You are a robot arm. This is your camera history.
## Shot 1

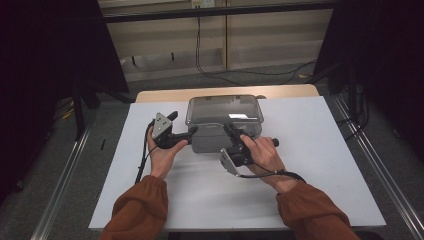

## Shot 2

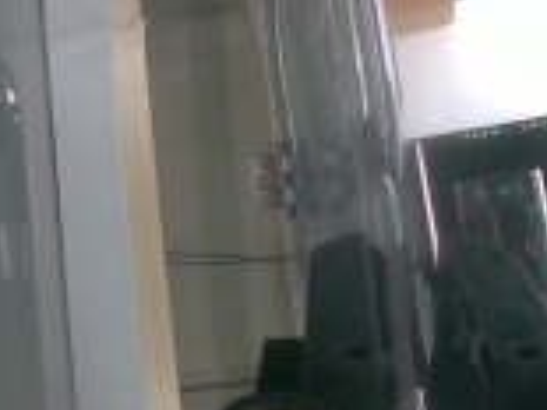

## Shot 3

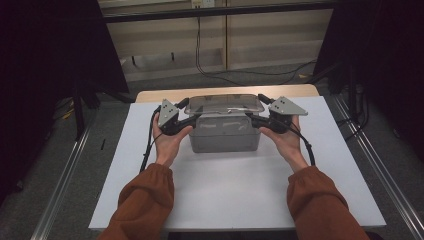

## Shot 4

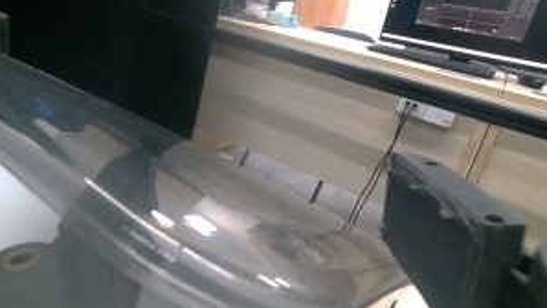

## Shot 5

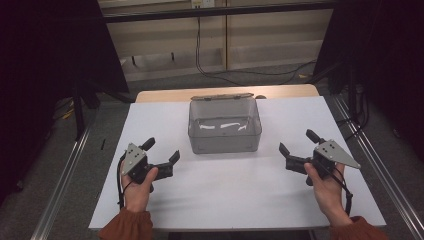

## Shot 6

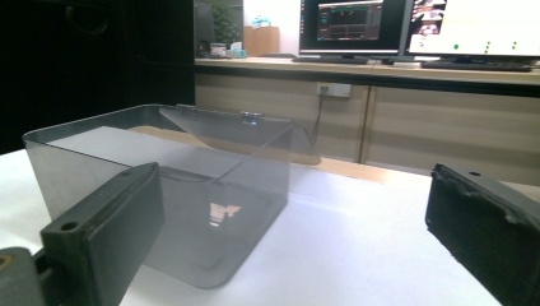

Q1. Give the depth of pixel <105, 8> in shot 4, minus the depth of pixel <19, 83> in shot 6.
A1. 26 cm

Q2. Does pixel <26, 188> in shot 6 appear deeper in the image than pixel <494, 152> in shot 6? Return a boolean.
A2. false

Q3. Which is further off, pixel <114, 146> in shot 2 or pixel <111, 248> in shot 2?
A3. pixel <114, 146> in shot 2

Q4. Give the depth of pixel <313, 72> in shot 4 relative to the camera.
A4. 147 cm

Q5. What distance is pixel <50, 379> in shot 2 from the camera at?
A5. 30 cm

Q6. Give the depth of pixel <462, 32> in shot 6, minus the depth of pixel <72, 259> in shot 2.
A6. 106 cm

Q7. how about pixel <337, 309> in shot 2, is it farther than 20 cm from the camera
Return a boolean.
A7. false

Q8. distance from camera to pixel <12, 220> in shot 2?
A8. 29 cm

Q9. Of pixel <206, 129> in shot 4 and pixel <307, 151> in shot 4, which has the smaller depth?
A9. pixel <307, 151> in shot 4

